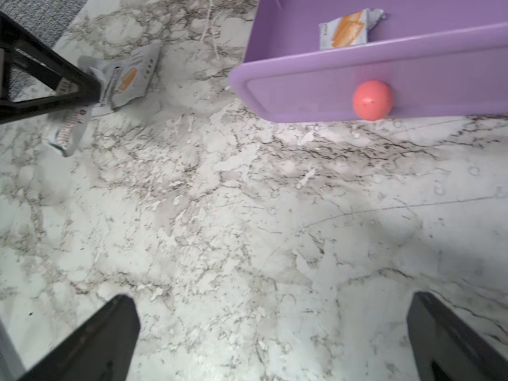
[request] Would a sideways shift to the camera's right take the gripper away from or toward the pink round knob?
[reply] Toward.
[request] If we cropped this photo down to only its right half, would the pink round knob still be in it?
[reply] Yes.
